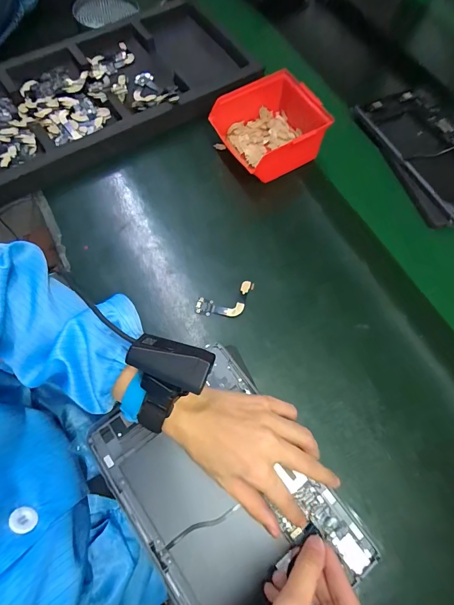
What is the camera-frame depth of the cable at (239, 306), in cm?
39.1
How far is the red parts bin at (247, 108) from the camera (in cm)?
45.4
